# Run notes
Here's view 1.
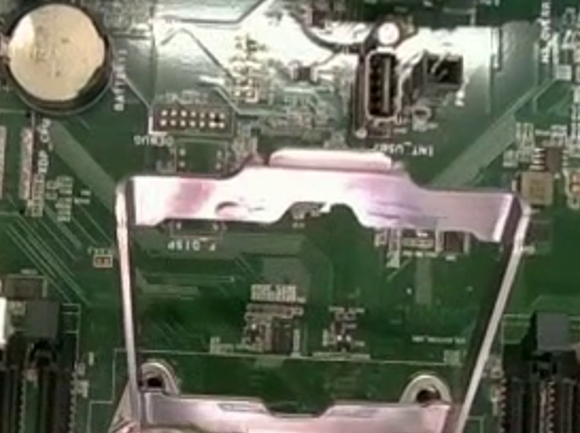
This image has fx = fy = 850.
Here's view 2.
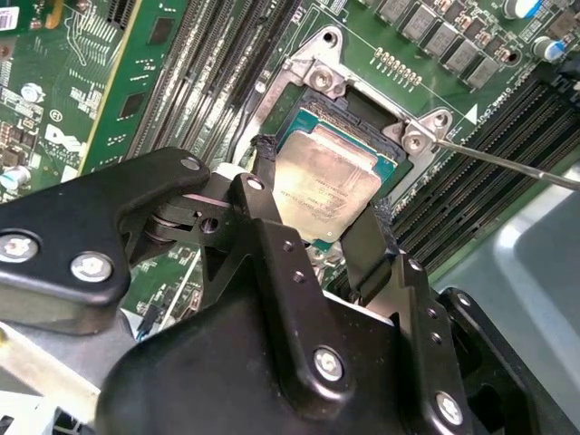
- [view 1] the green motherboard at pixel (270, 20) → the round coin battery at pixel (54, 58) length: 5 centimeters
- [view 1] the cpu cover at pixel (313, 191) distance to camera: 12 centimeters
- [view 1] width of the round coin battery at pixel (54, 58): 2 centimeters
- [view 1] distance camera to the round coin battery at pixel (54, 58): 17 centimeters
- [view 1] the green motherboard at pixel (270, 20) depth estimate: 18 centimeters
